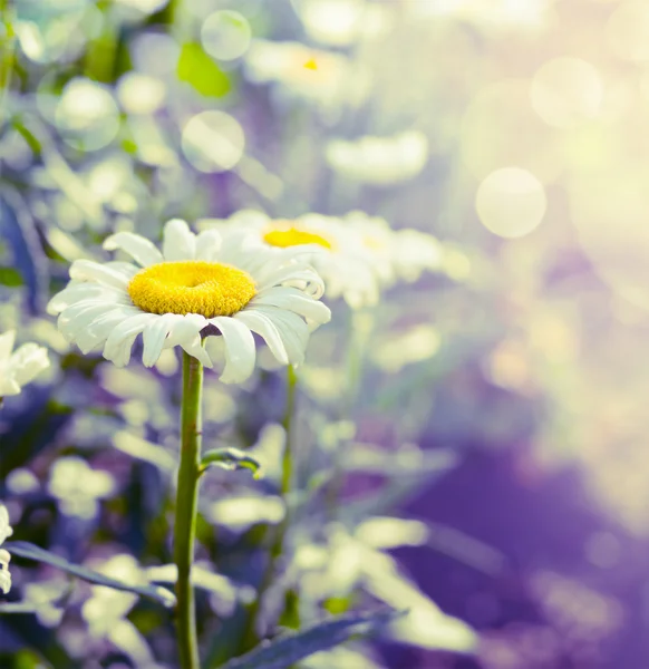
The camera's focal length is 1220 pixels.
the green stem seen at (187, 511) vs pixel (499, 26) nearer: the green stem seen at (187, 511)
the leaf on stem seen at (87, 572) vs the blurred white blossom seen at (308, 73) nearer: the leaf on stem
pixel (177, 317) vs pixel (167, 417) nearer: pixel (177, 317)
